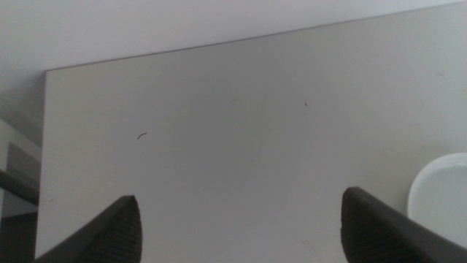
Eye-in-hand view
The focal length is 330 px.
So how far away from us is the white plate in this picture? Its depth is about 43 cm.
